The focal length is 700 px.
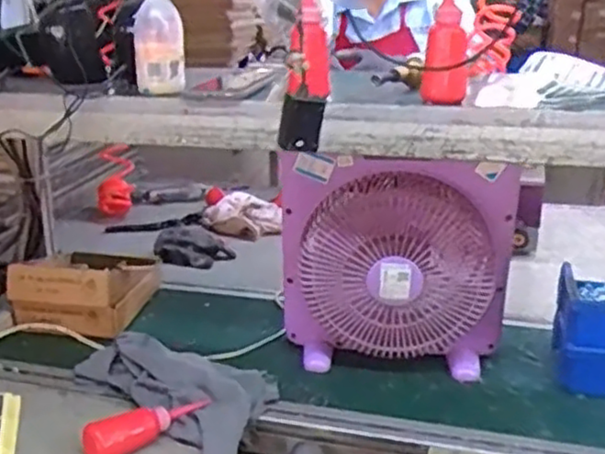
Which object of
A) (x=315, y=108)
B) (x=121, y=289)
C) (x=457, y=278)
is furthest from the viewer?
(x=121, y=289)

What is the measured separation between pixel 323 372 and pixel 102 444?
0.330 meters

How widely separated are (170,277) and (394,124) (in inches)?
24.19

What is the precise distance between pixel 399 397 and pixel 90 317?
1.565ft

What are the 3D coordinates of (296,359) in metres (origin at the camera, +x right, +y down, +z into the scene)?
(-0.008, 0.192, 1.017)

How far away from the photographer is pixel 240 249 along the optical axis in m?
1.463

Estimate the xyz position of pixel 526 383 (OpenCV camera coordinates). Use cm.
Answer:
(30.8, 21.5, 98.5)

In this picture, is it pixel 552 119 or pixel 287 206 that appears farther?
pixel 287 206

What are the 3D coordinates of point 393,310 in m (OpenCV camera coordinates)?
(0.122, 0.112, 0.955)

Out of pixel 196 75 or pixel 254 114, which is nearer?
pixel 254 114

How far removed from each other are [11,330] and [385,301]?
0.559 m

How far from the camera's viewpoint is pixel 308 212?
0.964 meters

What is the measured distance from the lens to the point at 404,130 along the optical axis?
0.788m

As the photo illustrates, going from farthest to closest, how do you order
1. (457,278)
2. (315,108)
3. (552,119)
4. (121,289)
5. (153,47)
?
(121,289) > (457,278) > (153,47) > (552,119) > (315,108)

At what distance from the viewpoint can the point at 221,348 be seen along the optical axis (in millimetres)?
1051

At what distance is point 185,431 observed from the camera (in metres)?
0.844

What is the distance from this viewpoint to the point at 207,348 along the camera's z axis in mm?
1050

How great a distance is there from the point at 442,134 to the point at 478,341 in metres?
0.366

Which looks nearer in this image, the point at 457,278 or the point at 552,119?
the point at 552,119

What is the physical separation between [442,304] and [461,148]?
277 mm

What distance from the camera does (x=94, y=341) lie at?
1069 millimetres

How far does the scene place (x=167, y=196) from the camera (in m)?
1.700

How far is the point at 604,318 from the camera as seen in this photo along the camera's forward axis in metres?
0.908
